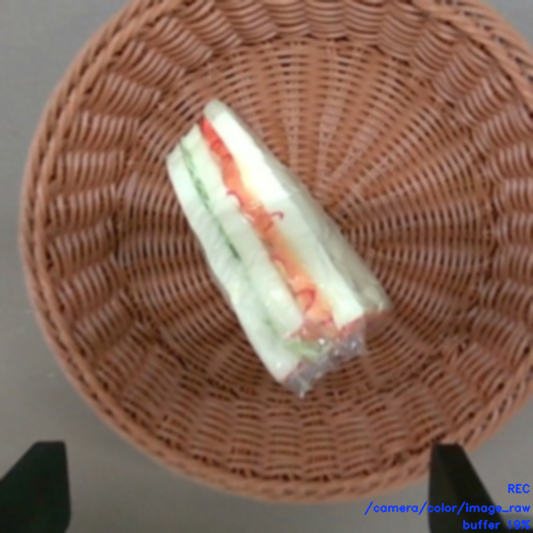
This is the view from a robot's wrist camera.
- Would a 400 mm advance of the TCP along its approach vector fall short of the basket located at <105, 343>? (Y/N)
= N
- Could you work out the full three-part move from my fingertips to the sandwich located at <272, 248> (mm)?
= right by 1, up by 38, forward by 112
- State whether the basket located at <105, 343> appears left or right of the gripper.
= left
